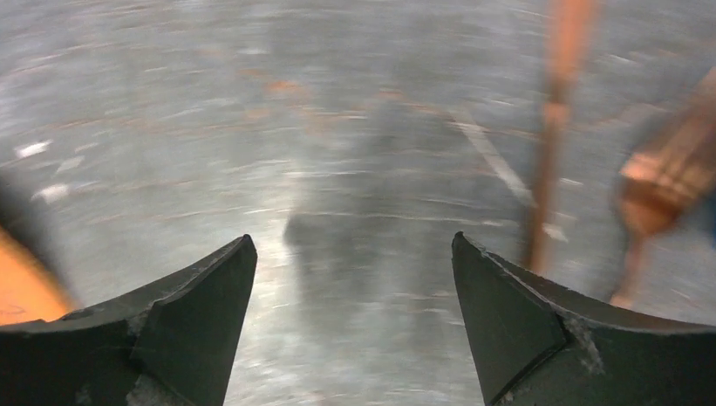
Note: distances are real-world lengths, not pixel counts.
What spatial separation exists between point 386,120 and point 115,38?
137mm

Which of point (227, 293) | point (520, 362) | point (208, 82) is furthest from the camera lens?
point (208, 82)

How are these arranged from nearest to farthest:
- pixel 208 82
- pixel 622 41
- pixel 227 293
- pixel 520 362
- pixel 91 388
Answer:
pixel 91 388, pixel 520 362, pixel 227 293, pixel 622 41, pixel 208 82

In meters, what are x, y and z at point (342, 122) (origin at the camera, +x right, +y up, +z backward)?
(-0.007, 0.035, -0.166)

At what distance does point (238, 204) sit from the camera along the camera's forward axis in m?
0.18

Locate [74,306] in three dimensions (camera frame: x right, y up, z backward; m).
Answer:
(-0.148, -0.054, -0.195)

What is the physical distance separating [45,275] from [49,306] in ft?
0.06

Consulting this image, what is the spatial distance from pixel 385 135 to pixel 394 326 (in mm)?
85

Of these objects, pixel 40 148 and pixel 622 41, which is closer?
pixel 622 41

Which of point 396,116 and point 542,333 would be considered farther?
point 396,116

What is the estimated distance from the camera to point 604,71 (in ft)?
0.49

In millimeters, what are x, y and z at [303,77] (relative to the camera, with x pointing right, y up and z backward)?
(-24, 56, -167)

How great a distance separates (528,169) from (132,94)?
185mm

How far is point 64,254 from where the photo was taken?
0.19m

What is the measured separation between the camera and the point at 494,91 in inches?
6.12

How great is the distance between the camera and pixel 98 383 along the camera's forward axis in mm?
61

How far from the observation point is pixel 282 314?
17.8 cm

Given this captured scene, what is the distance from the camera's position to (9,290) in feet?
0.62

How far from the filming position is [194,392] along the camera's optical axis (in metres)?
0.10

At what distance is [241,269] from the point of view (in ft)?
0.43

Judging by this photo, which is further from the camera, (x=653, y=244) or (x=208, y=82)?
(x=208, y=82)

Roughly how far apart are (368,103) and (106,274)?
15.7cm

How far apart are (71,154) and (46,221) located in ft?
0.12
